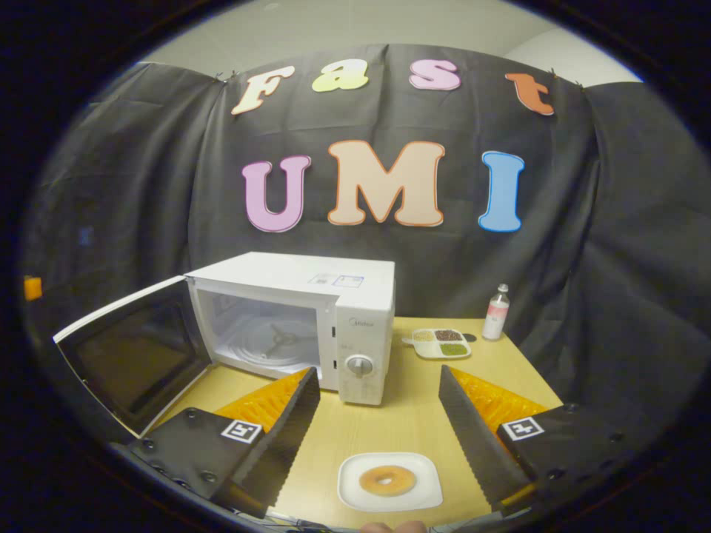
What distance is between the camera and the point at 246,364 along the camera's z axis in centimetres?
45.4

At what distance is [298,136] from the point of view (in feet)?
2.34

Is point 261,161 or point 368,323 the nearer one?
point 368,323

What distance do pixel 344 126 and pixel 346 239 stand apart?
0.45 m

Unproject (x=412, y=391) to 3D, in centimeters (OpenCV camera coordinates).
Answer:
(12.0, 31.2, 44.3)

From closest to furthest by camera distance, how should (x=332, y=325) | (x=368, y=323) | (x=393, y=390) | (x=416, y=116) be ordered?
(x=368, y=323) < (x=332, y=325) < (x=393, y=390) < (x=416, y=116)

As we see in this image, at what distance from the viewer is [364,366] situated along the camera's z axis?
35.8 cm

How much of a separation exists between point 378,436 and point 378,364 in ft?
0.54

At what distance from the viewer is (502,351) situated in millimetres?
569

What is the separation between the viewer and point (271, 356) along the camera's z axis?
0.48m

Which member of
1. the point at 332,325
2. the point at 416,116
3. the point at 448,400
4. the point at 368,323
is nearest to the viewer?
the point at 448,400

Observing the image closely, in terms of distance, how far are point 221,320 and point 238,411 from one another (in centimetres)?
52.7

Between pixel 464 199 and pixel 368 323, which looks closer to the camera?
pixel 368 323

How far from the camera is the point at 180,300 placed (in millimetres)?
385

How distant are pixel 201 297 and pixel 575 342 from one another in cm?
132.8

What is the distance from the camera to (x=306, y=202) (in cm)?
76.5

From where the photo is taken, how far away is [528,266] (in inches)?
27.94

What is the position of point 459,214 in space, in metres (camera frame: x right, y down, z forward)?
(0.339, -0.198, 0.709)

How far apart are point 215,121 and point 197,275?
2.962 ft

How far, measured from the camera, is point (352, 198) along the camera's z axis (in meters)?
0.74

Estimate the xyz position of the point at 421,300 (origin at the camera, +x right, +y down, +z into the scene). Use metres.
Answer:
(0.232, 0.139, 0.809)

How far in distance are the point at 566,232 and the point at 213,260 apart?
146.3 cm

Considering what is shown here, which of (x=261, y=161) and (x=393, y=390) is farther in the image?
(x=261, y=161)
